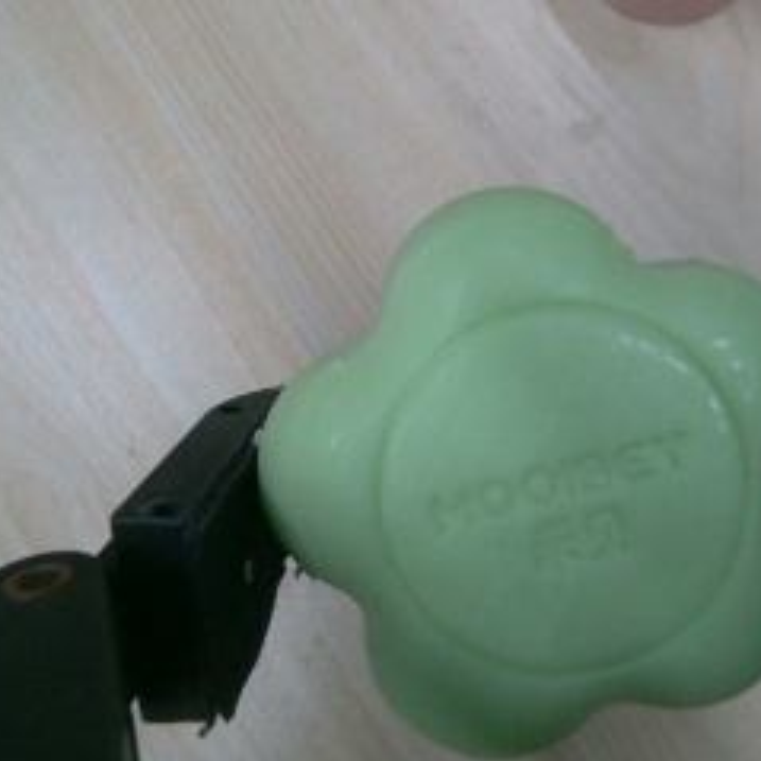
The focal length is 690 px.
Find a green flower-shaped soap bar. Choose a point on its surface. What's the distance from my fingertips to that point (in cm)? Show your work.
Where the fingertips would meet: pixel (499, 422), depth ≈ 11.2 cm
Green flower-shaped soap bar: pixel (526, 456), depth ≈ 6.7 cm
Forward = object depth − fingertip depth = 6.7 − 11.2 = -4.5 cm
Right of the fingertips ≈ -0.1 cm
Down from the fingertips ≈ 0.1 cm
Straight-line distance = √(forward² + right² + down²) = √((-4.5)² + (-0.1)² + 0.1²) = 4.5 cm
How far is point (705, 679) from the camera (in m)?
0.07
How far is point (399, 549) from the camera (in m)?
0.07
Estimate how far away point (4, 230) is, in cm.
14.7
